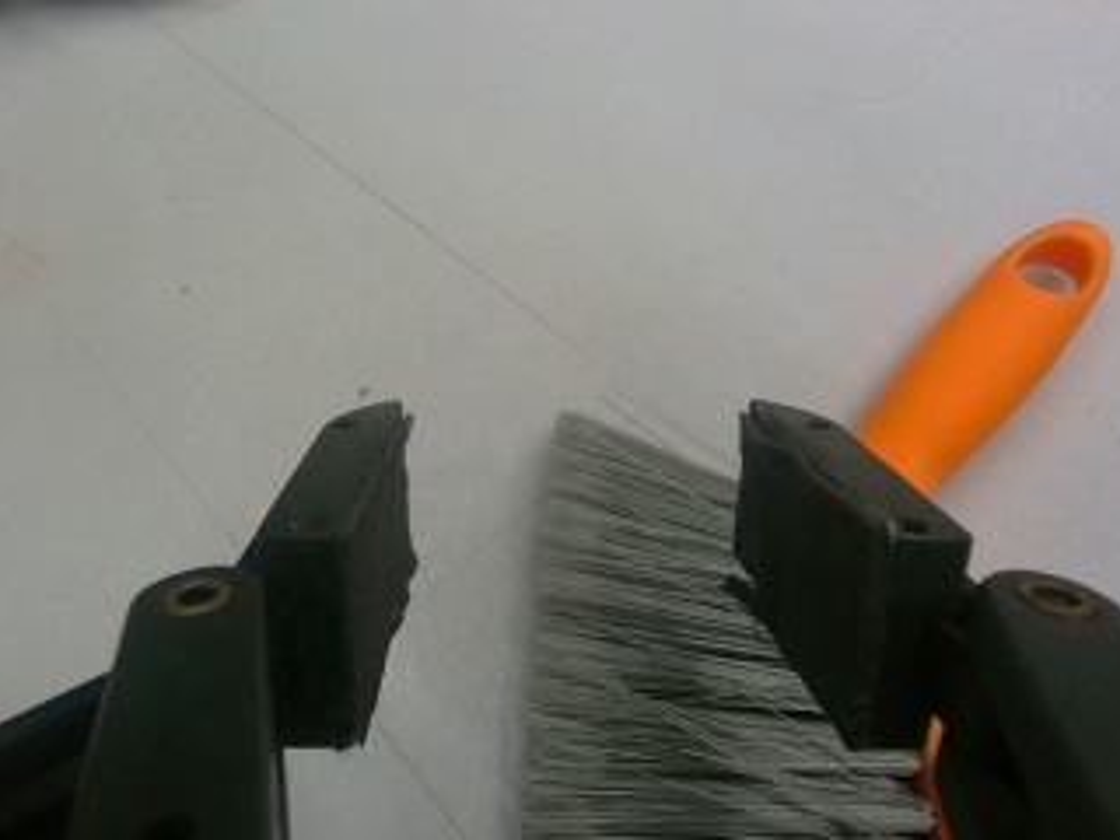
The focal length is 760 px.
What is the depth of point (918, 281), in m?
0.204
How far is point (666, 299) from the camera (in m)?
0.202
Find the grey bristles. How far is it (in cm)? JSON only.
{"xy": [642, 663], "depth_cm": 15.0}
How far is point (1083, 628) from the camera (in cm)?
6.1
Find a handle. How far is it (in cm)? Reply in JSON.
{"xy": [1009, 334], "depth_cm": 17.8}
